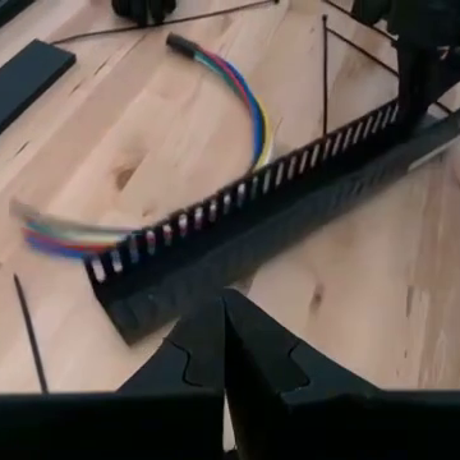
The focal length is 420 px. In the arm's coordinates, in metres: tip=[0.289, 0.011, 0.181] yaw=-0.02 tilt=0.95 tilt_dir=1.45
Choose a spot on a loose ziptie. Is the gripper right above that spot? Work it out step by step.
Loose ziptie: at (32, 335)
Spot straight below the gripper: (163, 427)
Gap right in the picture ≈ -0.094 m
Gap up in the picture ≈ 0.057 m
Picture right, in the arm's axes = (cos(yaw), sin(yaw)) = (cos(-0.02), sin(-0.02)) = (1.000, -0.020)
Picture up, in the arm's axes = (-sin(yaw), cos(yaw)) = (0.020, 1.000)
Move = gap right * picture right + gap up * picture up = -0.094 * (1.000, -0.020) + 0.057 * (0.020, 1.000) = (-0.093, 0.059) m
Target = tip + move = (0.289, 0.011) + (-0.093, 0.059) = (0.196, 0.070) m
Length of the move = sqrt((-0.093)^2 + 0.059^2) = 0.110 m
Lined up (within 0.02 m)? 0.110 >= 0.02, so no
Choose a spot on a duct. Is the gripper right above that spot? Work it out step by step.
Duct: at (286, 224)
Spot straight below the gripper: (163, 427)
Gap right in the picture ≈ 0.091 m
Gap up in the picture ≈ 0.145 m
Picture right, in the arm's axes = (cos(yaw), sin(yaw)) = (cos(-0.02), sin(-0.02)) = (1.000, -0.020)
Picture up, in the arm's axes = (-sin(yaw), cos(yaw)) = (0.020, 1.000)
Move = gap right * picture right + gap up * picture up = 0.091 * (1.000, -0.020) + 0.145 * (0.020, 1.000) = (0.094, 0.143) m
Target = tip + move = (0.289, 0.011) + (0.094, 0.143) = (0.383, 0.154) m
Length of the move = sqrt(0.094^2 + 0.143^2) = 0.171 m
Lined up (within 0.02 m)? 0.171 >= 0.02, so no
